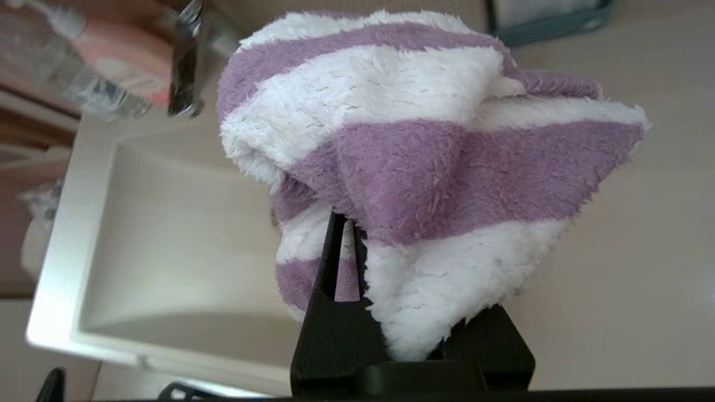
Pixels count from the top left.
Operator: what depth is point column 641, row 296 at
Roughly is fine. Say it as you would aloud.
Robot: Thirty-one centimetres
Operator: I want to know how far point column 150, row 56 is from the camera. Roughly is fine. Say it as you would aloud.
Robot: Forty-seven centimetres
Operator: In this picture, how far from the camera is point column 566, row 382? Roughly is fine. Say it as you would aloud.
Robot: Thirty-two centimetres
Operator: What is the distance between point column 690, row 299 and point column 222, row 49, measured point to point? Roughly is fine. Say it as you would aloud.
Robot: Fifty-three centimetres
